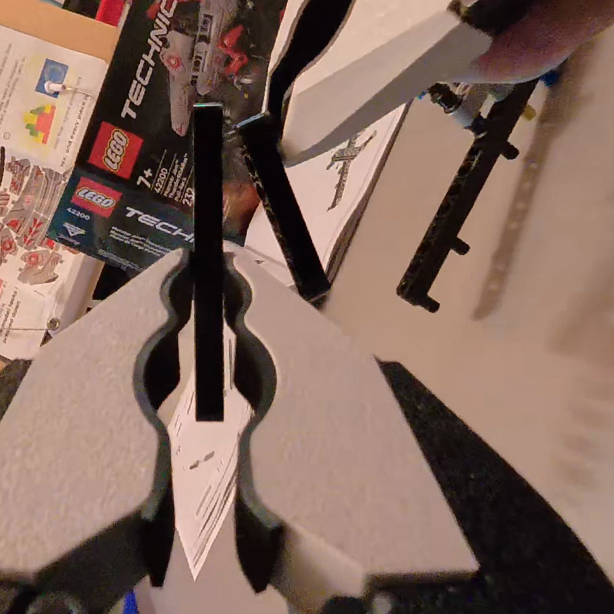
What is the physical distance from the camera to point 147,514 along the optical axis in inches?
2.65

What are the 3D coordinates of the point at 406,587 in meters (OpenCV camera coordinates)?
(0.010, 0.032, 0.066)

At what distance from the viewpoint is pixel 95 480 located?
0.070 meters

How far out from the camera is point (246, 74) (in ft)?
1.314

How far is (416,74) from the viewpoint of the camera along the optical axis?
0.124 meters

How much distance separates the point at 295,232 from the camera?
0.506 feet

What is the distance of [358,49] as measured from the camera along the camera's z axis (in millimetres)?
125

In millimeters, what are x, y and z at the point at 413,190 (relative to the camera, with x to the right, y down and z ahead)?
(45, -55, 277)

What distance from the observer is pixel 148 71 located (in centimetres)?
36.6

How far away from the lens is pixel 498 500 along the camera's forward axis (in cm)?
7.8

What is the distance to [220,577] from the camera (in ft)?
0.983

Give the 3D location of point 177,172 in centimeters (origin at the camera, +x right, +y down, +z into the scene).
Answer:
(-9.7, -9.6, 38.6)
